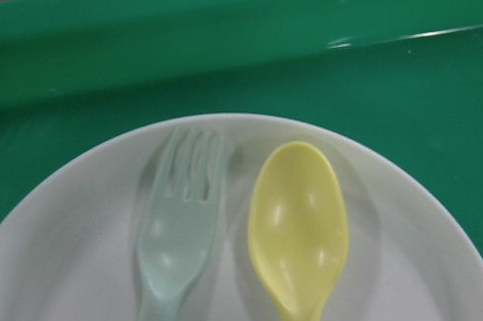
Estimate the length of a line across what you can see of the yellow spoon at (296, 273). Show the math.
Actual size ≈ 2.8 cm
Opposite edges: (257, 273), (339, 273)
Size in the image = 339 − 257 = 82 px
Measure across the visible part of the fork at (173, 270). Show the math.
Actual size ≈ 2.1 cm
Opposite edges: (137, 262), (197, 275)
Size in the image = √((197 − 137)² + (275 − 262)²) = 61 px
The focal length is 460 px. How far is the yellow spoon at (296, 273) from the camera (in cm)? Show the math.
Distance = focal length × actual size ÷ size in the image = 460 × 2.8 ÷ 82 = 15.7 cm
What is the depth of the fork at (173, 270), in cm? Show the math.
Distance = focal length × actual size ÷ size in the image = 460 × 2.1 ÷ 61 = 15.8 cm
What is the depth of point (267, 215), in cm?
15.7
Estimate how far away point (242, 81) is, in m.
0.176
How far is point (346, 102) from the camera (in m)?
0.177
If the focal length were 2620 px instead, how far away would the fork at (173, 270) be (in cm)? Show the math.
Distance = focal length × actual size ÷ size in the image = 2620 × 2.1 ÷ 61 = 90.2 cm
